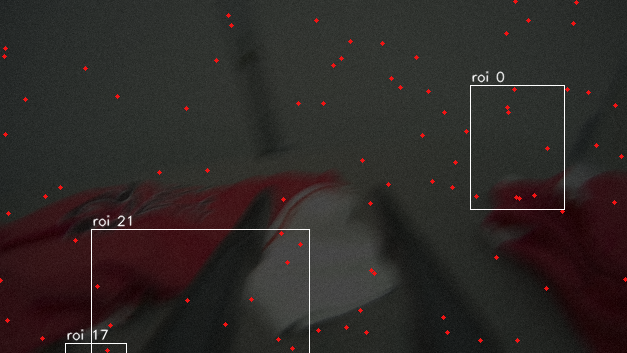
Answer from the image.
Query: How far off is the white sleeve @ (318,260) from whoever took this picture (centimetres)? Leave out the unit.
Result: 19
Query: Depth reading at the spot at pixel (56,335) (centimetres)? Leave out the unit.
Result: 15
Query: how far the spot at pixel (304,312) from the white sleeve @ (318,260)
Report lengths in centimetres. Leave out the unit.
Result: 4
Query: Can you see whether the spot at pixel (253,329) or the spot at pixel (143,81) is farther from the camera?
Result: spot at pixel (143,81)
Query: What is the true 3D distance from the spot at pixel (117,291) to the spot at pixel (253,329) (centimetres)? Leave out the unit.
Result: 9
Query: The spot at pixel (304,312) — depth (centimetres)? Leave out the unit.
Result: 16
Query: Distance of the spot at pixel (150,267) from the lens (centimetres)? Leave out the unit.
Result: 16
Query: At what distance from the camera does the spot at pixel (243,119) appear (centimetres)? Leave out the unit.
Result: 66
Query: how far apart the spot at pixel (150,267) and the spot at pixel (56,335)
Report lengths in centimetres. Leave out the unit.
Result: 8
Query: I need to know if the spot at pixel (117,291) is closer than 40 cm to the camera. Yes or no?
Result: yes
